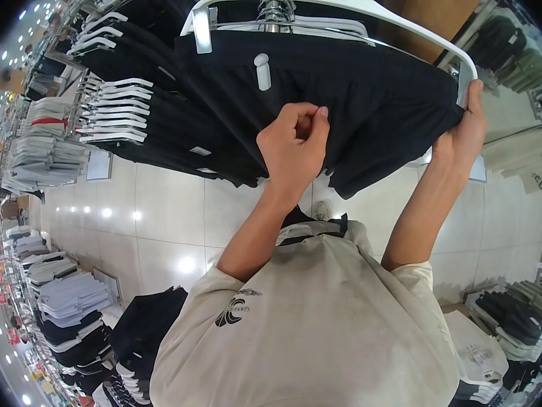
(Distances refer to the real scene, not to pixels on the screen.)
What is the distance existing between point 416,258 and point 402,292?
7.4 centimetres

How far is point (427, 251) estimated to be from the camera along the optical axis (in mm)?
274

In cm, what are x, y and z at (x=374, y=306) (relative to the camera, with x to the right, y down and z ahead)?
(14.3, 14.1, 23.8)

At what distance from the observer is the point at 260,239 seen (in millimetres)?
299

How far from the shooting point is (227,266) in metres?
0.33

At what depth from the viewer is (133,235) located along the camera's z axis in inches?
68.28

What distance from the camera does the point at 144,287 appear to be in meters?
1.72

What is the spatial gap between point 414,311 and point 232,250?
299mm

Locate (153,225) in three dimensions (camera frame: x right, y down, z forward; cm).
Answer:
(-105.7, 18.4, 167.3)

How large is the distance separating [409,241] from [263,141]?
26.4 cm

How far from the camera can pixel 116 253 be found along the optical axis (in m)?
1.86

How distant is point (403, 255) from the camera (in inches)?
11.65

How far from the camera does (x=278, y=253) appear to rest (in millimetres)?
410

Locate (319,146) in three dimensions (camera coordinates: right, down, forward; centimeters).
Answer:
(5.4, -6.4, 22.5)

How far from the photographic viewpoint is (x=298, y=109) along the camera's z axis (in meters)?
0.21

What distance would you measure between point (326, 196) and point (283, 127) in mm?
1276
